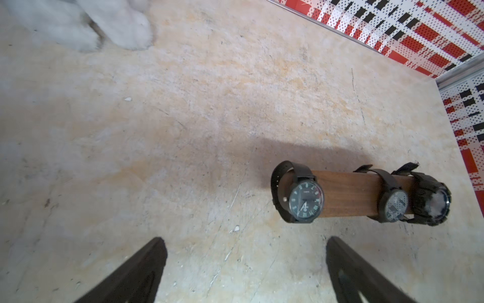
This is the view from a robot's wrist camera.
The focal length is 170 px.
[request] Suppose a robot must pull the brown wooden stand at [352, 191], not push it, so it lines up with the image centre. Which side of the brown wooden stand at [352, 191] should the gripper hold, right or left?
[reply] Left.
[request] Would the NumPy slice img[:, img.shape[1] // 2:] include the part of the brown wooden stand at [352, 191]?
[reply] Yes.
